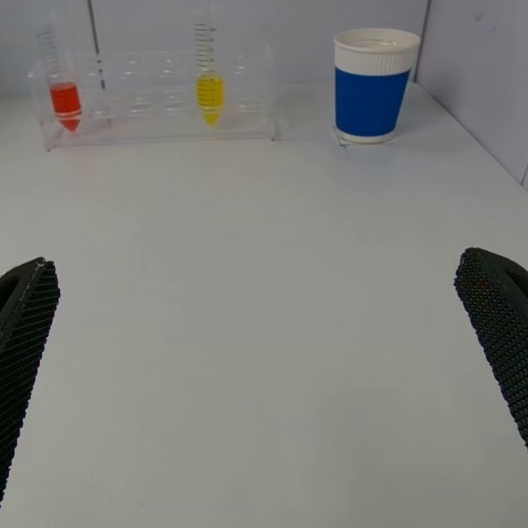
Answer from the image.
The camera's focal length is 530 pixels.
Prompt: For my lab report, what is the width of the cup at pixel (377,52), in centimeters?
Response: 6.3 centimeters

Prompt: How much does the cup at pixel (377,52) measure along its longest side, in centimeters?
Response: 10.9 centimeters

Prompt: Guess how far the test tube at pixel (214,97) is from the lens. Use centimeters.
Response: 51.9 centimeters

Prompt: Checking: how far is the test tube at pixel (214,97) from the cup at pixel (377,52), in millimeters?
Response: 155 millimeters

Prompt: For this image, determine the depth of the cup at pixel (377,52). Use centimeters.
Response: 45.7 centimeters

